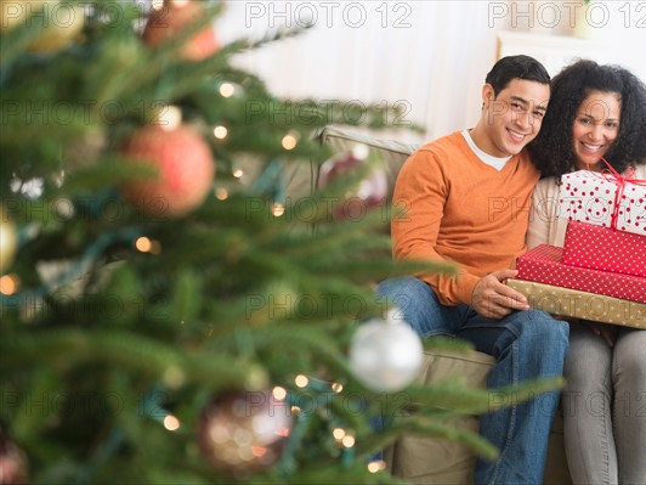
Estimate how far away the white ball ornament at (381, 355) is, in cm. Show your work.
Edge pixels: (348, 355), (423, 355)
Actual size ~ 8.7 cm
Apparent size = 423 - 348 = 75 px
Focal length ~ 1700 px
Distance = focal length * actual size / apparent size = 1700 * 8.7 / 75 = 197.2 cm
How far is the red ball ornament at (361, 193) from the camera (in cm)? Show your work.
Edge pixels: (318, 187), (375, 157)
Actual size ~ 9.9 cm
Apparent size = sqrt((375 - 318)**2 + (187 - 157)**2) = 64 px
Distance = focal length * actual size / apparent size = 1700 * 9.9 / 64 = 263.0 cm
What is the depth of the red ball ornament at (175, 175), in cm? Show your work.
Edge pixels: (178, 126), (178, 215)
Actual size ~ 9.4 cm
Apparent size = 215 - 126 = 89 px
Distance = focal length * actual size / apparent size = 1700 * 9.4 / 89 = 179.6 cm
